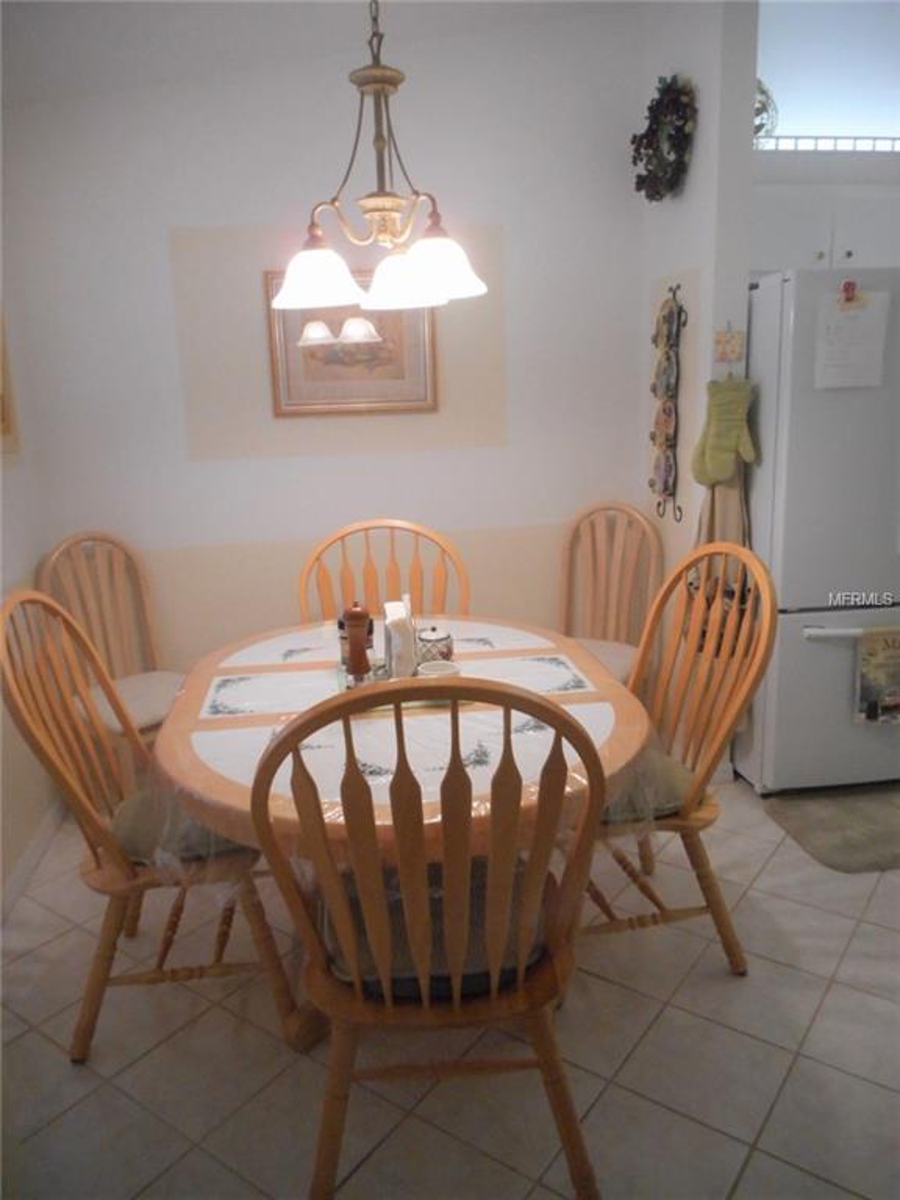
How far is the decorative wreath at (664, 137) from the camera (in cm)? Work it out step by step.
Edge pixels: (674, 74), (652, 202)
Real span ≈ 45.6 cm
Apparent span = √((674 - 652)² + (202 - 74)²) = 130 px
Focal length ≈ 870 px
Depth = focal length · real span / apparent span = 870 · 45.6 / 130 = 305.2 cm
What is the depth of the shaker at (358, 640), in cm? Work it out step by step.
Edge pixels: (356, 605), (360, 683)
Real span ≈ 18.7 cm
Apparent span = √((360 - 356)² + (683 - 605)²) = 78 px
Depth = focal length · real span / apparent span = 870 · 18.7 / 78 = 208.6 cm
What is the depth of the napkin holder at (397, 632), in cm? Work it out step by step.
Edge pixels: (396, 600), (402, 677)
Real span ≈ 19.1 cm
Apparent span = √((402 - 396)² + (677 - 600)²) = 77 px
Depth = focal length · real span / apparent span = 870 · 19.1 / 77 = 215.8 cm
